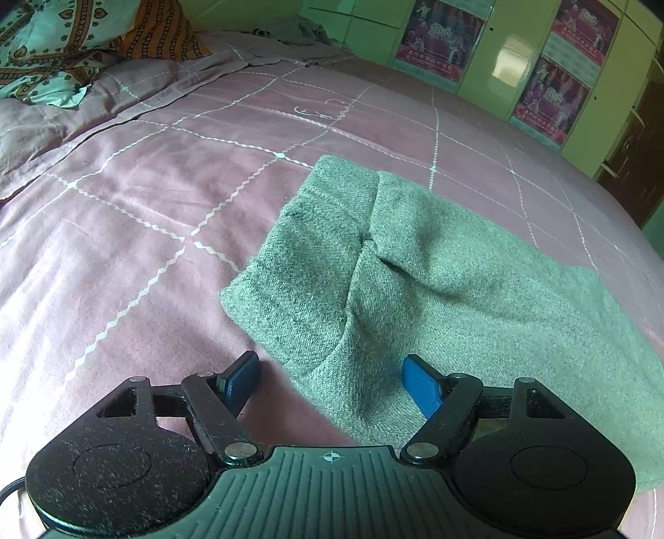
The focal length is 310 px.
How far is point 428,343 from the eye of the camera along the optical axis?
0.148 meters

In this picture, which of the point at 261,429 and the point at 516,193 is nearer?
the point at 261,429

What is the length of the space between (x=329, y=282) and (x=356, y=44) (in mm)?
1971

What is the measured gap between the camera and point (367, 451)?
0.061m

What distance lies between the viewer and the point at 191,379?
0.303 feet

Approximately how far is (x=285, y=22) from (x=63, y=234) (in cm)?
113.4

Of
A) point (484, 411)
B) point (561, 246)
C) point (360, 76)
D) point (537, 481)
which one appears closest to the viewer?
point (537, 481)

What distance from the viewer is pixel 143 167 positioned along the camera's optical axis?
21.6 cm

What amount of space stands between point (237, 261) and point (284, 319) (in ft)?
0.187

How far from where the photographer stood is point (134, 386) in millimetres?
81

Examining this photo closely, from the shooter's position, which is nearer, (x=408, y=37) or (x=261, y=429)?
(x=261, y=429)

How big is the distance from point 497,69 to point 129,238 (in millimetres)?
2001

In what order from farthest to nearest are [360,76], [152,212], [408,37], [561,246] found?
[408,37]
[360,76]
[561,246]
[152,212]

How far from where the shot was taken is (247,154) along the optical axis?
0.262m

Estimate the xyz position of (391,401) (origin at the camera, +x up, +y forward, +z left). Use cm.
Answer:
(-5.0, 12.5, -2.6)

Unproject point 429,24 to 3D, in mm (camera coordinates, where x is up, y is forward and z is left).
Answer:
(1491, 1262, -574)

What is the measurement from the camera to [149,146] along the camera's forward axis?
0.795 ft

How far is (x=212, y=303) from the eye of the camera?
147 mm

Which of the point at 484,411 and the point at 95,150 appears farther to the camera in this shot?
the point at 95,150

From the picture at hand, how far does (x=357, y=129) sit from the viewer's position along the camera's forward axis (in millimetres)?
374

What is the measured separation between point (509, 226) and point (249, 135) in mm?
305

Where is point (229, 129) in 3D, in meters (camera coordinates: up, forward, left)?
(0.167, 0.297, 0.107)

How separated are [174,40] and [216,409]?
24.38 inches
